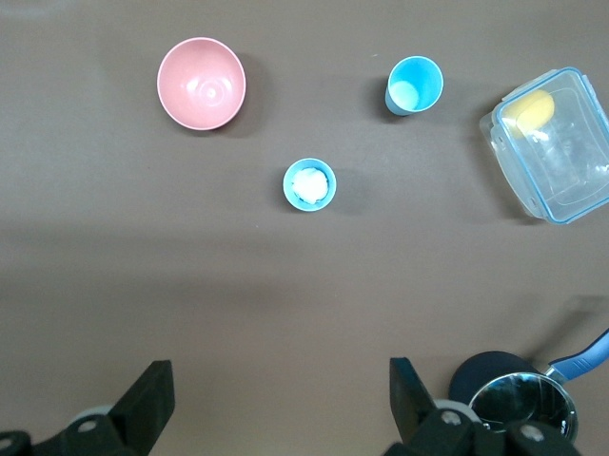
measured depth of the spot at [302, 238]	62 cm.
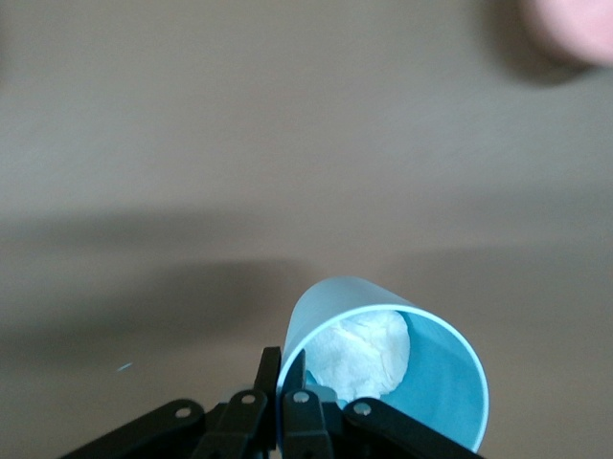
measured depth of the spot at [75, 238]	33 cm.
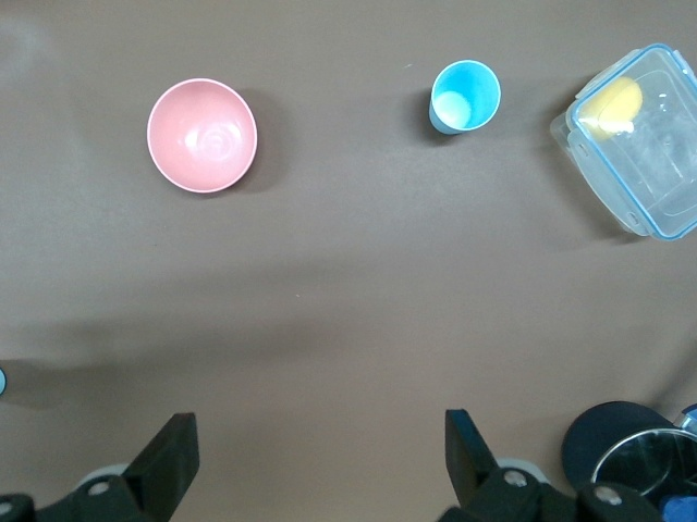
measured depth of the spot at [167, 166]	52 cm.
